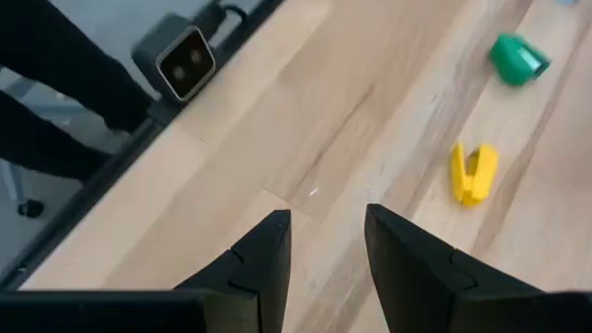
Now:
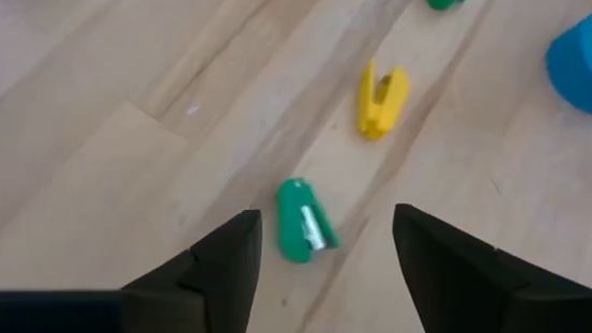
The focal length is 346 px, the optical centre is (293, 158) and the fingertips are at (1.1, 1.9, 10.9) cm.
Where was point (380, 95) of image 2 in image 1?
[471, 168]
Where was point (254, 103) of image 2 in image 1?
[361, 183]
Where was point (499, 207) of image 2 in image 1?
out of view
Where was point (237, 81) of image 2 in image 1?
[346, 166]
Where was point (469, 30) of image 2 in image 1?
[548, 101]
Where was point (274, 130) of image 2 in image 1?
[381, 204]
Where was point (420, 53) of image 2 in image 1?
[502, 126]
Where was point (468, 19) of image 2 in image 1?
[546, 92]
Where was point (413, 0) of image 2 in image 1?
[489, 82]
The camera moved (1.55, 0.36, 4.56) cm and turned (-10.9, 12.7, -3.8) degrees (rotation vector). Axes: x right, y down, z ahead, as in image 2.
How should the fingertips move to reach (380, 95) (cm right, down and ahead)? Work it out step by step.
Match in image 1: (471, 168)
Lens distortion: small
Corrected for the turn = (471, 168) rotated by (10.9, -12.7, 3.8) degrees = (385, 112)
Disparity in y = 112 - 95 = 17 px
Pixels from centre = 112 - 158 = -46 px
Depth = (focal length * move down - pixels from centre * move ahead) / disparity = (346 * 0.36 - (-46) * 4.56) / 17 = (124.56 - (-209.76)) / 17 = 334.32 / 17 = 19.7 cm
Right of the camera = (x - centre x) * depth / focal length = (380 - 293) * 19.7 / 346 = 5.0 cm
Down from the camera = (y - centre y) * depth / focal length = (95 - 158) * 19.7 / 346 = -3.6 cm
From the fingertips = (right, down, depth) - fingertips = (5.0, -3.6, 19.7) - (1.1, 1.9, 10.9) = (3.9, -5.5, 8.8) cm
Between the fingers? no
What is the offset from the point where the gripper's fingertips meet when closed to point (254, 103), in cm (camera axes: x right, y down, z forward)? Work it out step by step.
Match in image 1: (361, 183)
Lens distortion: small
Corrected for the turn = (361, 183) rotated by (10.9, -12.7, 3.8) degrees = (284, 119)
Disparity in x = 284 - 254 = 30 px
Pixels from centre = 284 - 293 = -9 px
Depth = (focal length * move right - pixels from centre * move ahead) / disparity = (346 * 1.55 - (-9) * 4.56) / 30 = (536.3 - (-41.04)) / 30 = 577.34 / 30 = 19.2 cm
Right of the camera = (x - centre x) * depth / focal length = (254 - 293) * 19.2 / 346 = -2.2 cm
Down from the camera = (y - centre y) * depth / focal length = (103 - 158) * 19.2 / 346 = -3.1 cm
From the fingertips = (right, down, depth) - fingertips = (-2.2, -3.1, 19.2) - (1.1, 1.9, 10.9) = (-3.3, -5.0, 8.3) cm
Between the fingers? no
